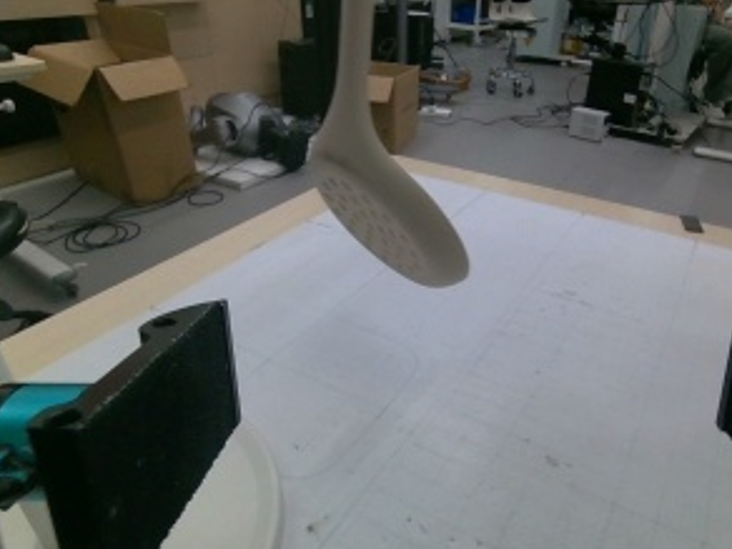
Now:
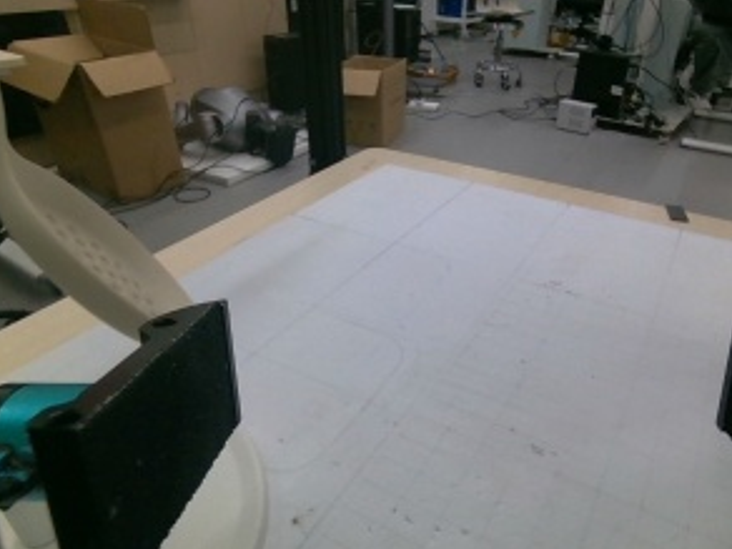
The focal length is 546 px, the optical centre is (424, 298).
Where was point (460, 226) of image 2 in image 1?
[474, 235]
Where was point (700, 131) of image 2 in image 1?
[713, 140]
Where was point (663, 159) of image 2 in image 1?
[675, 168]
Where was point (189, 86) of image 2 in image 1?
[204, 91]
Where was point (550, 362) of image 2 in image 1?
[564, 372]
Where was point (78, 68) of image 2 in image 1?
[97, 73]
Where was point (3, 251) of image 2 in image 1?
[21, 253]
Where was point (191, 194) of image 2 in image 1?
[204, 197]
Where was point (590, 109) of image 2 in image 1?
[602, 116]
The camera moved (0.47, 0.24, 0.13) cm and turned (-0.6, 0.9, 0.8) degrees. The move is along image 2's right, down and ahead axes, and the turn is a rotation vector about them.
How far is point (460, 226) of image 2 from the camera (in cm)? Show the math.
Same point in image 1: (474, 235)
Lens distortion: small
Corrected for the turn = (474, 235) rotated by (0.6, -0.9, -0.8) degrees = (464, 229)
Disparity in x = 464 - 460 = 4 px, too small to triangulate
Estimated depth ≈ 58.9 cm
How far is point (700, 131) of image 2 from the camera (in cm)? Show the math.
Same point in image 1: (713, 140)
Lens distortion: small
Corrected for the turn = (713, 140) rotated by (0.6, -0.9, -0.8) degrees = (701, 131)
Disparity in x = 701 - 700 = 1 px, too small to triangulate
Estimated depth ≈ 308.4 cm
